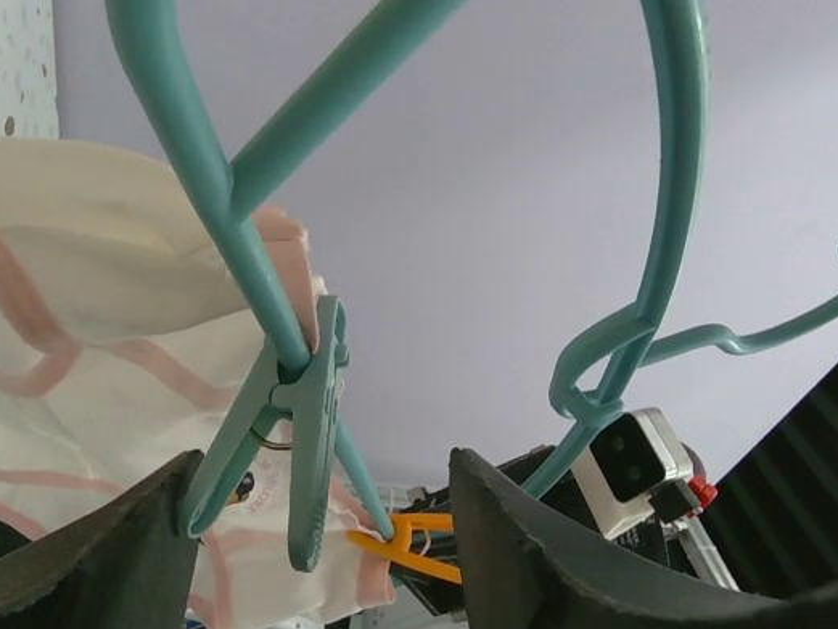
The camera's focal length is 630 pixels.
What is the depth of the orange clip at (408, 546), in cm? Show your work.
Physical size ≈ 2.5 cm
Edge pixels: (402, 564), (419, 514)
Apparent size = √((419 − 402)² + (564 − 514)²) = 53 px
Distance from the camera = focal length × physical size ÷ apparent size = 630 × 2.5 ÷ 53 = 29.7 cm
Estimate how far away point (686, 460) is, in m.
0.33
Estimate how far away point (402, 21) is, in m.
0.07
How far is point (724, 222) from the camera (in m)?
0.66
